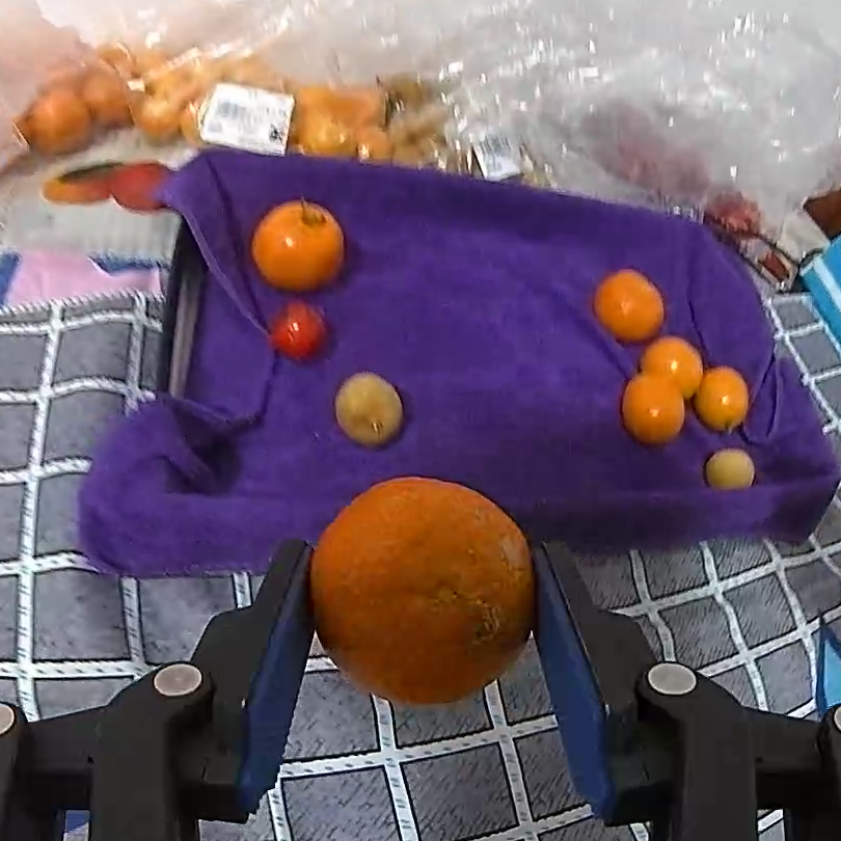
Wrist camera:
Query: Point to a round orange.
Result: (422, 590)
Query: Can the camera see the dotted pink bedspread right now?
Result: No
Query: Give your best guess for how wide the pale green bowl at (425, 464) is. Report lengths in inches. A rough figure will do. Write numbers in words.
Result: Not in frame
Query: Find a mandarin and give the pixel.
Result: (298, 244)
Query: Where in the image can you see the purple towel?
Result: (486, 320)
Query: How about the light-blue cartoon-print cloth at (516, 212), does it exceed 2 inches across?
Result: Can't see any light-blue cartoon-print cloth
